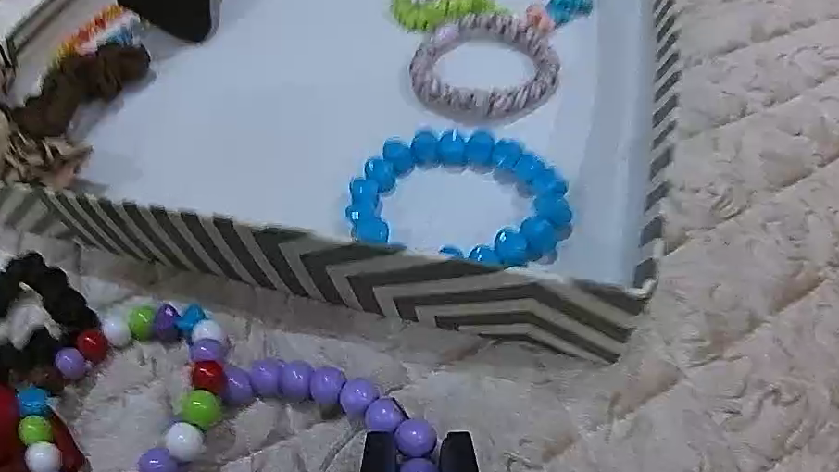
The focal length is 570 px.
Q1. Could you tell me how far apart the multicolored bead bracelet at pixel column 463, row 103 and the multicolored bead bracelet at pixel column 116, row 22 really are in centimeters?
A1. approximately 23.7 cm

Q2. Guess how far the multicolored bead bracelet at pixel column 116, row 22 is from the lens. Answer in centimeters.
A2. approximately 28.2 cm

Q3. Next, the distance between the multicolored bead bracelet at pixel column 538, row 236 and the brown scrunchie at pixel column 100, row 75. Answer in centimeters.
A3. approximately 20.6 cm

